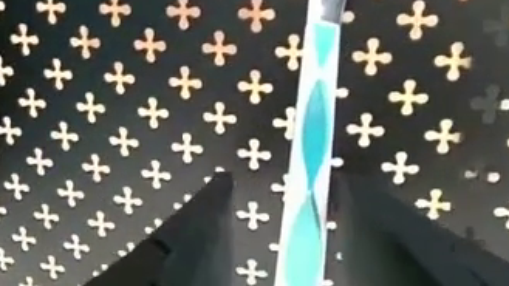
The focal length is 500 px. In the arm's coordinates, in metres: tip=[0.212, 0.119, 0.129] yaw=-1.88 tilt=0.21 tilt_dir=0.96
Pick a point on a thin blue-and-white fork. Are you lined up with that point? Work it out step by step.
Thin blue-and-white fork: pixel (311, 112)
Spot straight below the gripper: (282, 189)
Gap right in the image ≈ 0.006 m
Gap up in the image ≈ 0.019 m
Image right, in the arm's axes = (cos(yaw), sin(yaw)) = (cos(-1.88), sin(-1.88)) = (-0.304, -0.953)
Image up, in the arm's axes = (-sin(yaw), cos(yaw)) = (0.953, -0.304)
Move = gap right · image right + gap up · image up = 0.006 · (-0.304, -0.953) + 0.019 · (0.953, -0.304) = (0.016, -0.011) m
New position = tip + move = (0.212, 0.119) + (0.016, -0.011) = (0.228, 0.108) m
Length of the move = √(0.016² + (-0.011)²) = 0.019 m
Lined up (within 0.02 m)? 0.019 < 0.02, so yes
